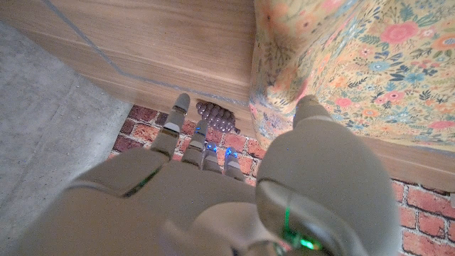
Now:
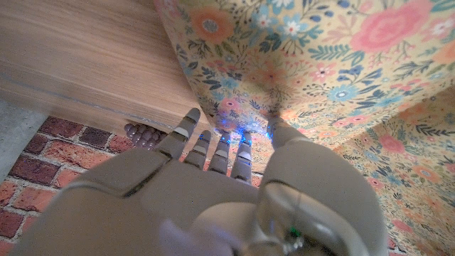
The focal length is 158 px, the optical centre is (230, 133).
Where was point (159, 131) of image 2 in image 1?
[222, 108]
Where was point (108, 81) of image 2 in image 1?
[195, 56]
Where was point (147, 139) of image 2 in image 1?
[214, 115]
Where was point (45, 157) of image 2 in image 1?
[133, 136]
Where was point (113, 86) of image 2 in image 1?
[197, 61]
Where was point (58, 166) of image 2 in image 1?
[142, 144]
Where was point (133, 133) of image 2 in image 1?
[203, 110]
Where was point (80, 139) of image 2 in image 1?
[156, 122]
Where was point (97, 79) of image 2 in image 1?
[186, 56]
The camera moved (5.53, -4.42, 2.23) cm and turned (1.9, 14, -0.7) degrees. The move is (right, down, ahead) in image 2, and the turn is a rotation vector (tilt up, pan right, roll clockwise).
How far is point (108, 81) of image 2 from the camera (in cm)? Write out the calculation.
Match in image 1: (195, 56)
Lens distortion: small, but non-square pixels can throw off triangulation
Estimated depth ≈ 23.1 cm
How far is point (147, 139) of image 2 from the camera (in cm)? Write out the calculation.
Match in image 1: (214, 115)
Lens distortion: small
With the camera's turn undone = (214, 115) rotated by (-1.9, -14, 0.7) degrees = (174, 119)
Parallax in x = 174 − 147 = 27 px
Pixels from centre = 174 − 230 = -56 px
Depth = (focal length × move right − pixels from centre × move ahead) / parallax = (158 × 5.53 − (-56) × 2.23) / 27 = (873.74 − (-124.88)) / 27 = 998.62 / 27 = 37.0 cm
